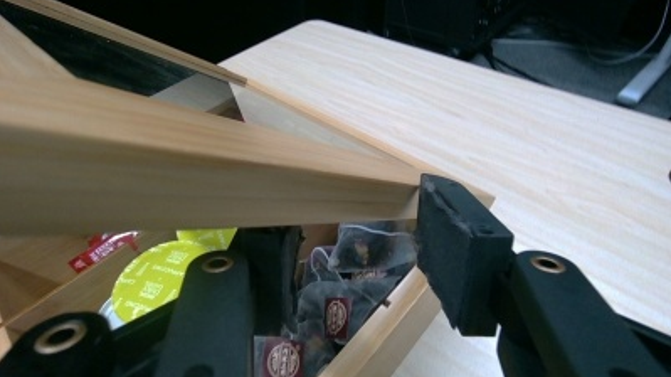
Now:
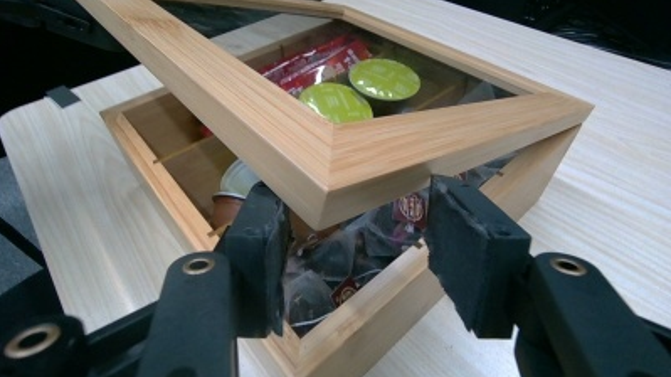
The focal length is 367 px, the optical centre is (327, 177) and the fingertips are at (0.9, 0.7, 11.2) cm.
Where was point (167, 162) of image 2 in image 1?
[14, 322]
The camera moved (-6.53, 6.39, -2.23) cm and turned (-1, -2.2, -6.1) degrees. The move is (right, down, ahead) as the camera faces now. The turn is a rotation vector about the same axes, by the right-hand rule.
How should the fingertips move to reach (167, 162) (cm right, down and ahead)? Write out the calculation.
Same point in image 1: (14, 322)
Lens distortion: small
With the camera's turn undone = (14, 322) rotated by (1, 2.2, 6.1) degrees = (27, 278)
Parallax in x = 27 - 167 = -140 px
Pixels from centre = 27 - 327 = -300 px
Depth = (focal length · move right - pixels from centre · move ahead) / parallax = (367 · (-6.53) - (-300) · (-2.23)) / (-140) = (-2396.51 - 669) / (-140) = -3065.51 / (-140) = 21.9 cm
Right of the camera = (x - centre x) · depth / focal length = (167 - 327) · 21.9 / 367 = -9.5 cm
Down from the camera = (y - centre y) · depth / focal length = (162 - 177) · 21.9 / 367 = -0.9 cm
Offset = (right, down, depth) - fingertips = (-9.5, -0.9, 21.9) - (0.9, 0.7, 11.2) = (-10.4, -1.6, 10.7) cm
Is that point where the fingertips would close? no
